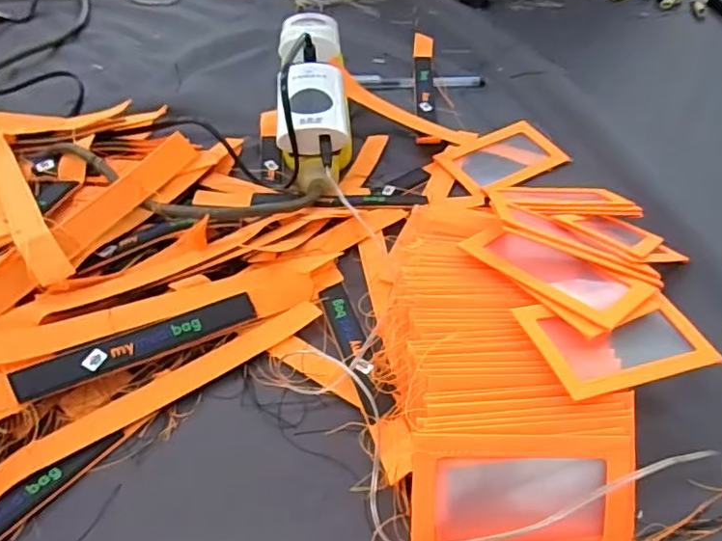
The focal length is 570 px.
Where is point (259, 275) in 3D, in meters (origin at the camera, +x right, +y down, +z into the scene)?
(-0.067, 0.006, 0.395)

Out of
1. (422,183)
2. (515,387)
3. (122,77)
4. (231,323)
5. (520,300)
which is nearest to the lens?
(515,387)

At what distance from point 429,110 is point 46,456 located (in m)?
0.433

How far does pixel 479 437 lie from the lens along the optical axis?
0.264 m

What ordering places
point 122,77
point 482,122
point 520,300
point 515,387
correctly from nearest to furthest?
point 515,387 → point 520,300 → point 482,122 → point 122,77

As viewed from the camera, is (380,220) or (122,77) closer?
(380,220)

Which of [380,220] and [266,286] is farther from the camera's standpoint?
[380,220]

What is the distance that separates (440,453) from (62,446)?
20.9 cm

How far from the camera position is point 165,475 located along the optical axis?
0.305 m

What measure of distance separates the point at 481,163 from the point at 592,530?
0.337m

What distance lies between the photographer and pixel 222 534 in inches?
11.06

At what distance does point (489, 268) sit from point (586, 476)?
13.1 centimetres

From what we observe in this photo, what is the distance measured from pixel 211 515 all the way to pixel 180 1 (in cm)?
67.4

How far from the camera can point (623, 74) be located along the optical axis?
61.6 centimetres

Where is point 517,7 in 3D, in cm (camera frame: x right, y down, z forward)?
(19.4, -31.3, 74.0)

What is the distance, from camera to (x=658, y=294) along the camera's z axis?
0.322 metres

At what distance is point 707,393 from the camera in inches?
12.91

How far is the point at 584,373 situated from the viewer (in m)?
0.273

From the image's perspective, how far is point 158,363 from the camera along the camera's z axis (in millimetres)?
368

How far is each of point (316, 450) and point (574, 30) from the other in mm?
596

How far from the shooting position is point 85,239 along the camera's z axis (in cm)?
39.8

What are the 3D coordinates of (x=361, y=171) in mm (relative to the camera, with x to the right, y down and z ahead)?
(3, -81, 508)

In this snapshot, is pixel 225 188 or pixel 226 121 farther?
pixel 226 121
